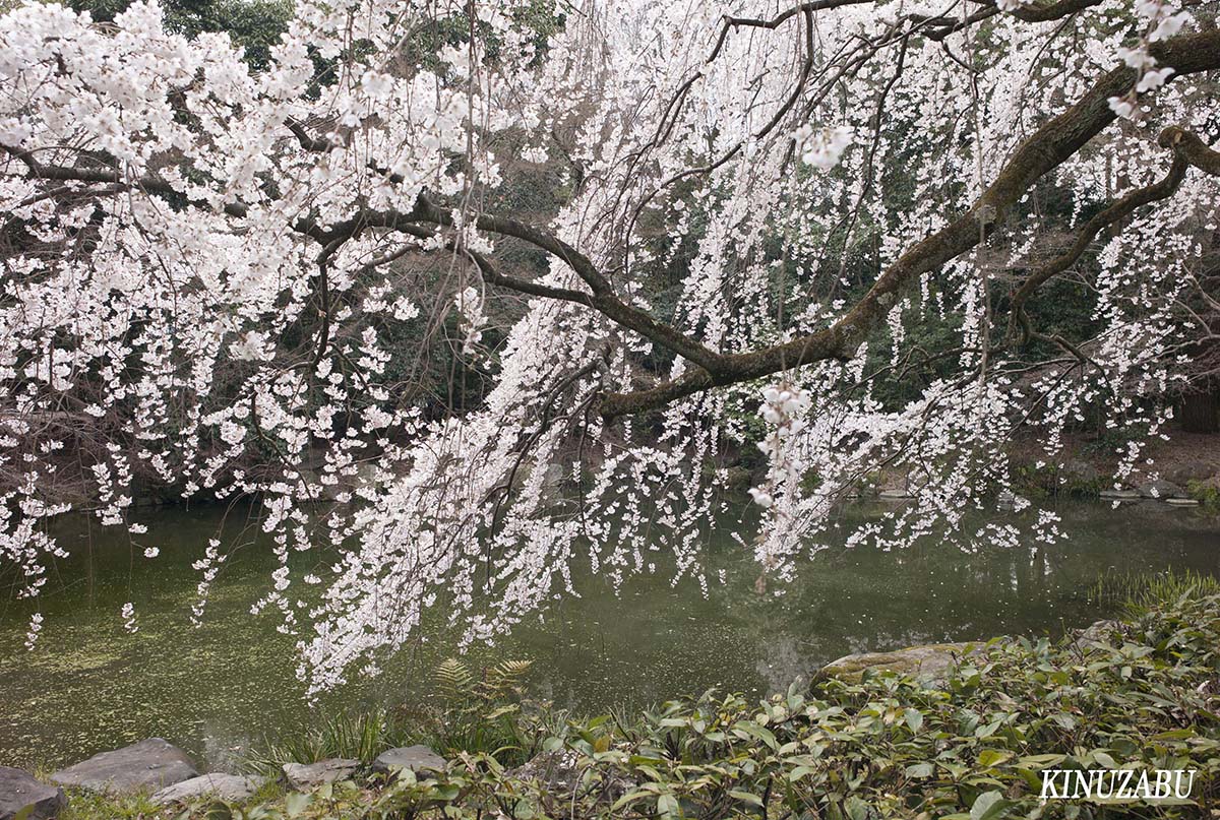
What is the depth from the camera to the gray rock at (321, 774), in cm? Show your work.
Edges: (283, 773), (359, 765)
Actual span across the view ≈ 31.0 cm
Span in pixels = sqrt((359 - 283)^2 + (773 - 765)^2) = 76 px
Focal length ≈ 780 px
Depth = focal length * actual span / span in pixels = 780 * 31.0 / 76 = 318.2 cm
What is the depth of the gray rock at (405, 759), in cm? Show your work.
Edges: (373, 763), (446, 763)
Actual span across the view ≈ 29.2 cm
Span in pixels = 446 - 373 = 73 px
Depth = focal length * actual span / span in pixels = 780 * 29.2 / 73 = 312.0 cm
